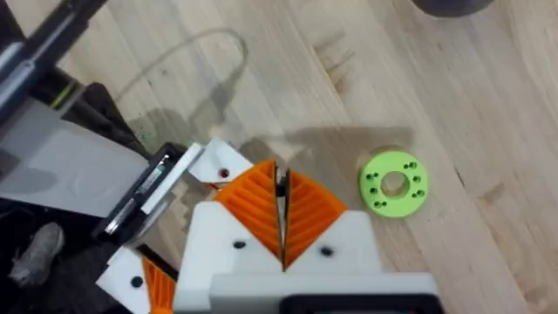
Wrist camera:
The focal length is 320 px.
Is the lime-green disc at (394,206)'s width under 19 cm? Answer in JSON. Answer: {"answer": true}
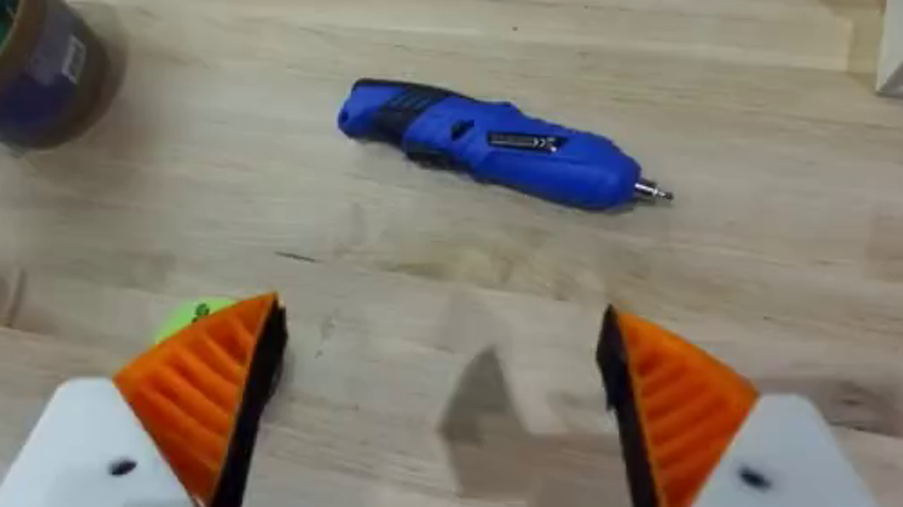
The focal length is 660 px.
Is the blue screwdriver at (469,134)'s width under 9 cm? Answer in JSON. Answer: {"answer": true}
